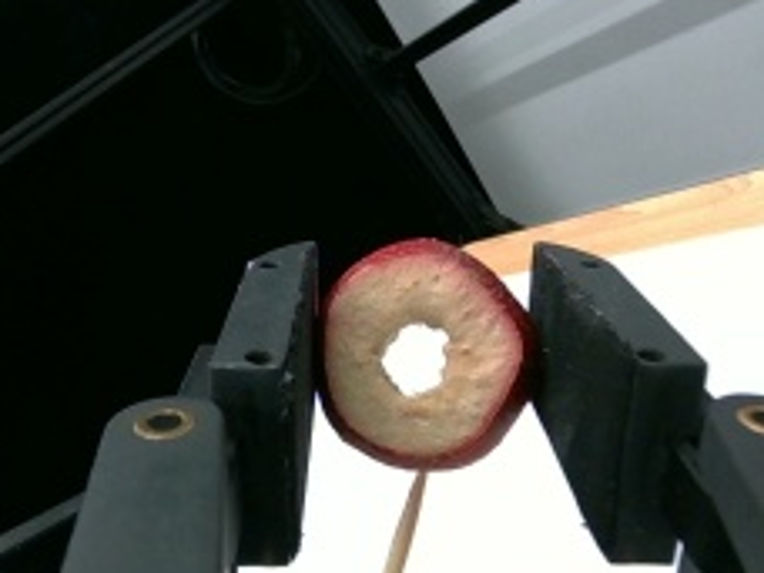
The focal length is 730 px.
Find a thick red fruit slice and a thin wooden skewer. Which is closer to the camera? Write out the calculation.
Thick red fruit slice: pixel (417, 283), depth ≈ 7.9 cm
Thin wooden skewer: pixel (403, 541), depth ≈ 36.8 cm
Depths: 7.9 < 36.8
Closer: thick red fruit slice
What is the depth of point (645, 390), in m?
0.070
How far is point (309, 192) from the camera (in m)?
1.570
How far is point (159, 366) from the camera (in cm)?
133.6
